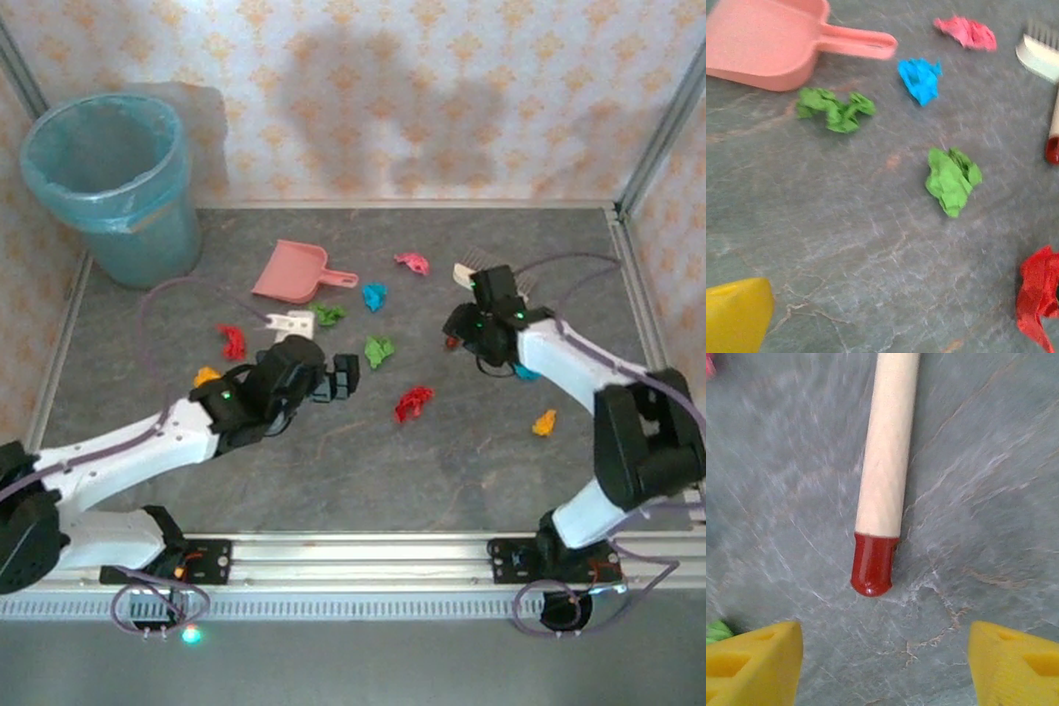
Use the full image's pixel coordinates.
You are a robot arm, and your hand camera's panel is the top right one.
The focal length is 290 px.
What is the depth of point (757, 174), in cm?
24.9
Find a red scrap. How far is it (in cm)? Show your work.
Pixel: (1038, 291)
Endpoints: (1031, 339), (1050, 246)
Span in pixels = √((1050 − 1031)² + (339 − 246)²) = 95 px
Actual span ≈ 8.1 cm
Distance = focal length × actual span ÷ span in pixels = 290 × 8.1 ÷ 95 = 24.7 cm
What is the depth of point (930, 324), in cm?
23.2
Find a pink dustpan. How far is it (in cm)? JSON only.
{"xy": [759, 40], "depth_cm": 30.8}
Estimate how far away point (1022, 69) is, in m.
0.40
